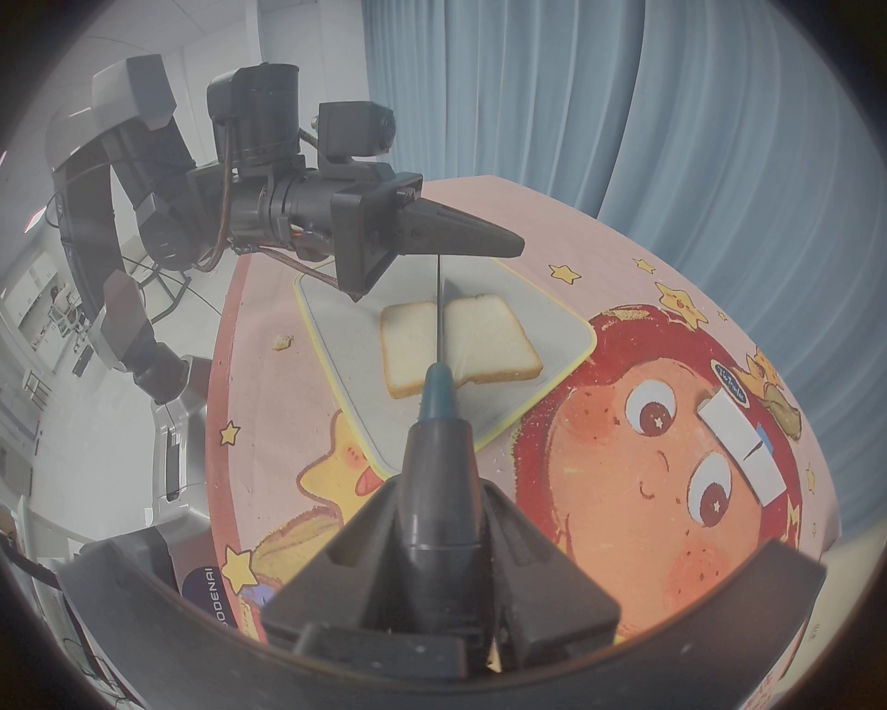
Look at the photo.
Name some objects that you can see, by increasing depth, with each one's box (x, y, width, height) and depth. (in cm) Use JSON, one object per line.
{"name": "white bread slice", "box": [380, 294, 163, 105], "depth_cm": 16.2}
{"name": "white cutting board", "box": [294, 255, 302, 221], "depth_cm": 18.2}

